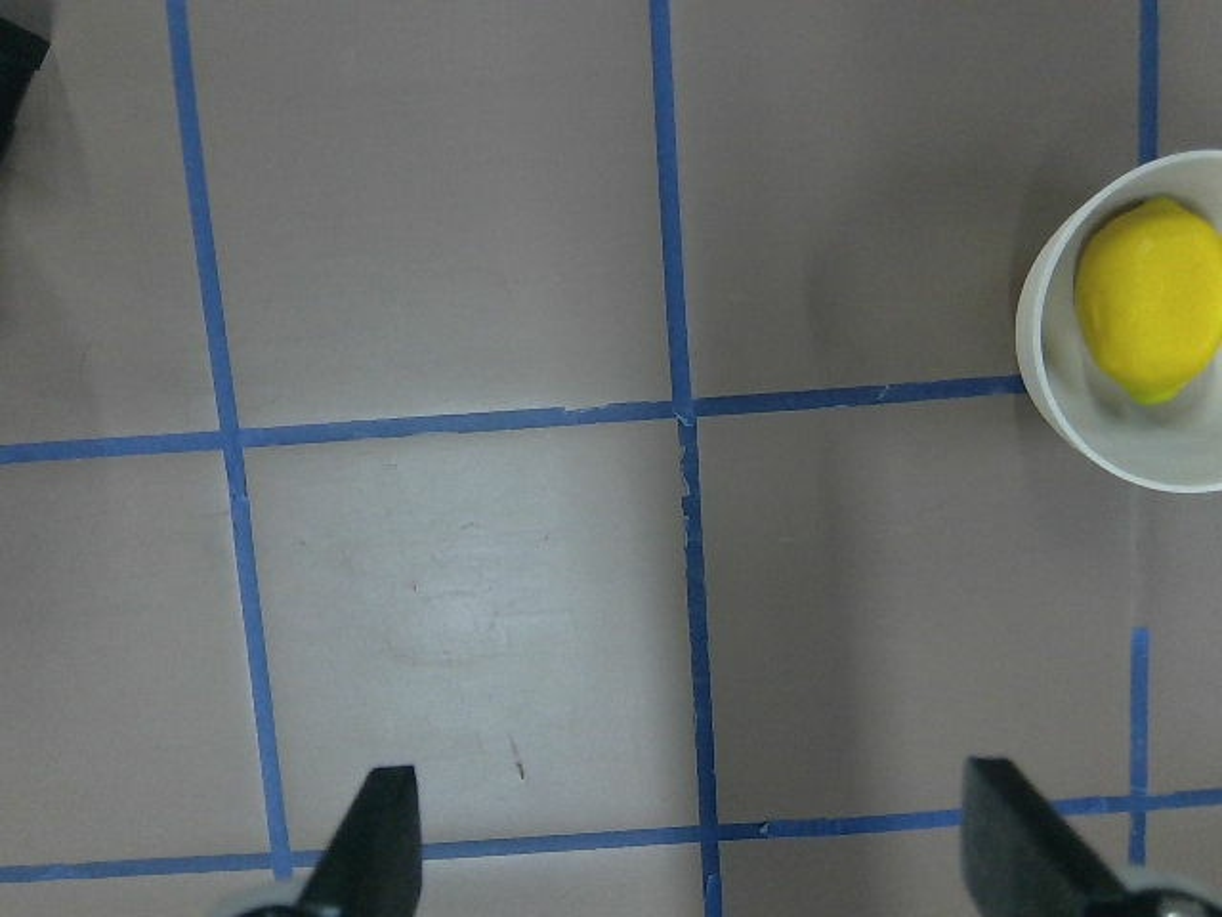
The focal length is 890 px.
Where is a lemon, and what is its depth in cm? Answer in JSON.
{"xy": [1148, 285], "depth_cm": 42.3}
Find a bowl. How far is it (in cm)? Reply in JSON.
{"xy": [1165, 447], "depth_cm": 47.4}
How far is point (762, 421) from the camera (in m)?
0.472
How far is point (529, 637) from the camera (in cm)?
49.4
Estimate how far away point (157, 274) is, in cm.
45.8
